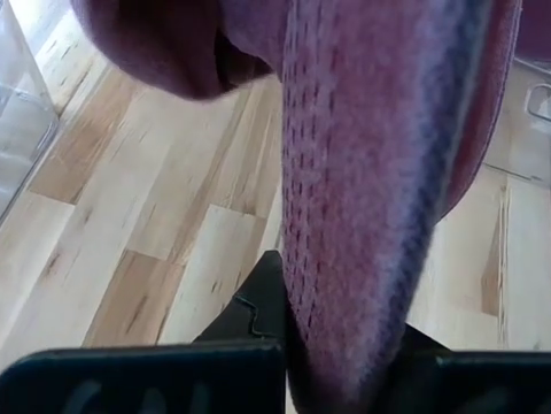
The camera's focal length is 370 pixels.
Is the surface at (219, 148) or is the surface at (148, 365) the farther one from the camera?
That's the surface at (219, 148).
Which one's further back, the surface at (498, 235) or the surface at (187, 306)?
The farther one is the surface at (498, 235).
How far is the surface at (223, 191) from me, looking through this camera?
Around 27.7 cm.
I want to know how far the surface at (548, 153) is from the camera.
Maybe 32.7 cm.
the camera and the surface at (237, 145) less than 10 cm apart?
No.
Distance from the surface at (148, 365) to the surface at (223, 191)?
I get 24.6 cm.
